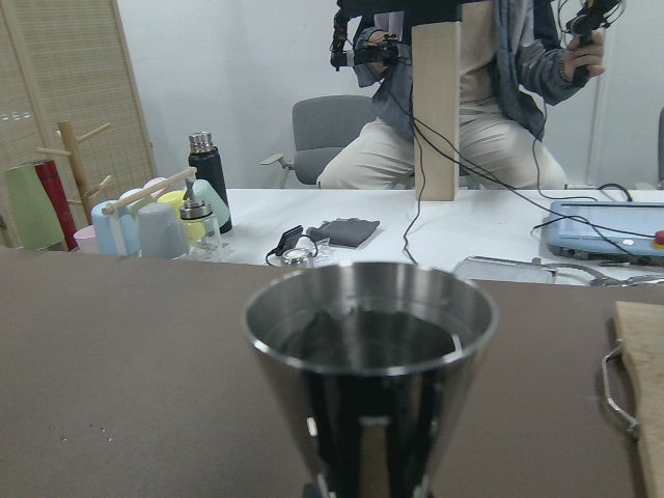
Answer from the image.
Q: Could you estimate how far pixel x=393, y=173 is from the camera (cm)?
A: 145.8
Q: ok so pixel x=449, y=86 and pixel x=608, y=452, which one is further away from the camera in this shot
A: pixel x=449, y=86
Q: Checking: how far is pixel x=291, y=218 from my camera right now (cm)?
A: 116.9
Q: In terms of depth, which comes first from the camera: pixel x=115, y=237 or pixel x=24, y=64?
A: pixel x=115, y=237
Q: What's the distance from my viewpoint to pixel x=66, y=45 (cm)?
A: 169.6
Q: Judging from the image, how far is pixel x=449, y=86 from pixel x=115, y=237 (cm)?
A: 76.2
